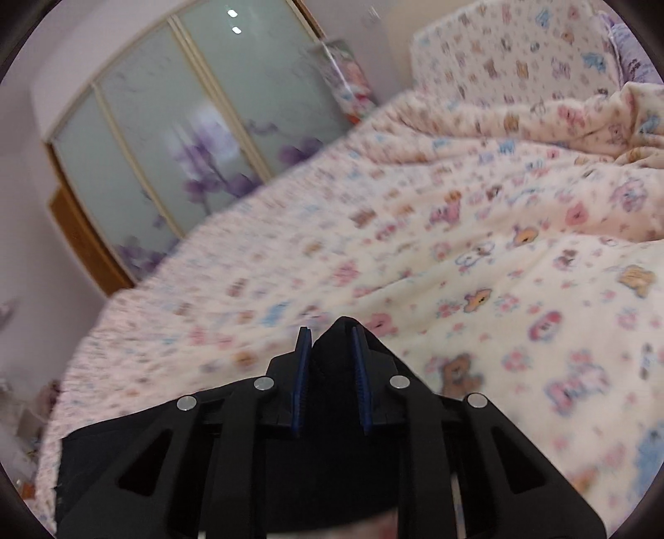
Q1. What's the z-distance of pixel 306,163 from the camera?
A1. 32.6 inches.

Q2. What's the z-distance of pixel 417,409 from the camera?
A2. 2.5 inches.

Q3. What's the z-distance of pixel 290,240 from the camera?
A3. 18.2 inches.

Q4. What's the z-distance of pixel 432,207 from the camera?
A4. 11.6 inches.

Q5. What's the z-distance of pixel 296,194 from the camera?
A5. 26.4 inches.

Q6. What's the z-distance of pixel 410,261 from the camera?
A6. 9.8 inches.

